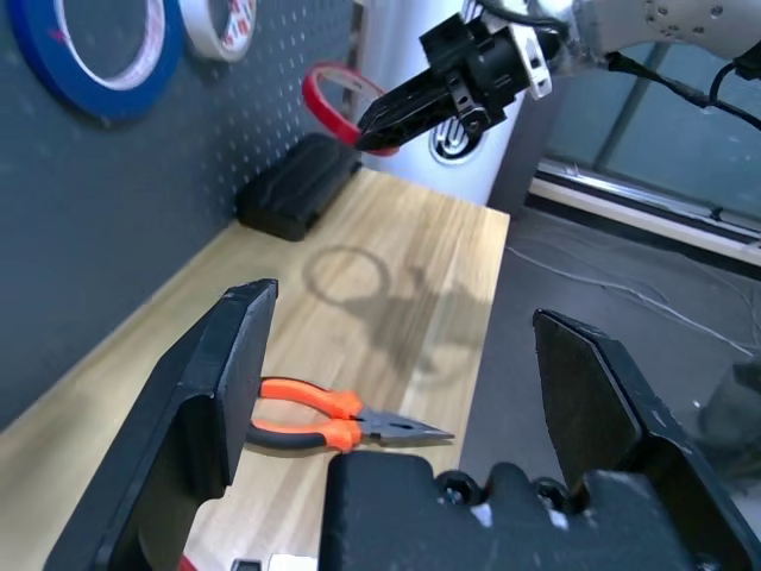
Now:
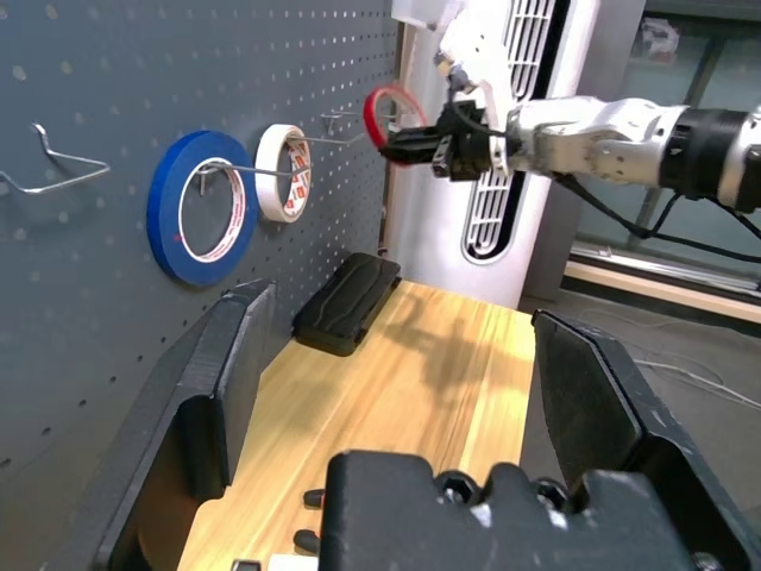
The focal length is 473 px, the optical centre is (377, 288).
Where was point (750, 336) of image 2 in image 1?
[698, 261]
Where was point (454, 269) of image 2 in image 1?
[421, 166]
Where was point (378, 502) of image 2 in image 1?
on the gripper
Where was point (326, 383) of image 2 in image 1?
[272, 267]
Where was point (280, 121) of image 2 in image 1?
out of view
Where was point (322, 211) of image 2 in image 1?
[272, 69]
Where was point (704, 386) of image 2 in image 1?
[651, 306]
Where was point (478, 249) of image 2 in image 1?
[447, 147]
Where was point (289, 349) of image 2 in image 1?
[230, 231]
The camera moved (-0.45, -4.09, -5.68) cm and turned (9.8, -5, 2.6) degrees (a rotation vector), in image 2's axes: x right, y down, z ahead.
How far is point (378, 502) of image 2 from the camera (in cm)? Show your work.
Same point in image 1: it moves with the camera, so can't triangulate
Depth by eye ≈ 5.9 cm
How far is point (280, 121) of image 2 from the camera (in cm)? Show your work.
Same point in image 1: out of view, so can't triangulate
Depth by eye ≈ 43.8 cm
